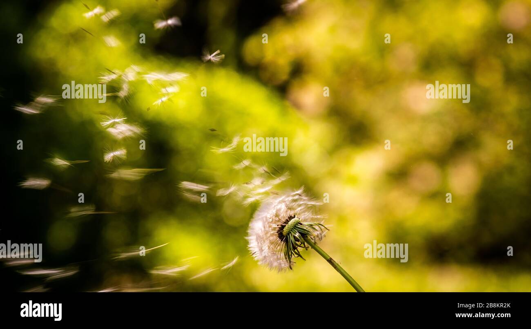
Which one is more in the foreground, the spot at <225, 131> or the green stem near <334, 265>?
the green stem near <334, 265>

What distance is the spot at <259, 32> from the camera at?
9.4 inches

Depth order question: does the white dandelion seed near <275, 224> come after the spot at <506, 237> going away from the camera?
nope

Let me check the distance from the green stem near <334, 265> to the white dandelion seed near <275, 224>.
1.3 inches

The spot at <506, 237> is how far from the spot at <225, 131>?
7.2 inches

